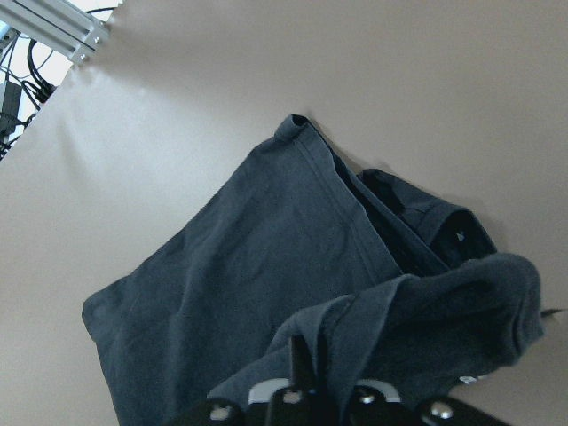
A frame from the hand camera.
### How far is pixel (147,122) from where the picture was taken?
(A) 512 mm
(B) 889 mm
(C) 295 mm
A

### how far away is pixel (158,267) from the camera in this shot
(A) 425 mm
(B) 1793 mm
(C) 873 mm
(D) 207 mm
A

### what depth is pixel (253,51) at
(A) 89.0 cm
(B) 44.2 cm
B

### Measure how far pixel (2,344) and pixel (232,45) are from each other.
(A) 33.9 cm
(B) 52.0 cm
B

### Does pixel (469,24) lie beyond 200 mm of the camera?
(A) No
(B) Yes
B

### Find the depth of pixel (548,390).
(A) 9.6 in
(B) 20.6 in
A

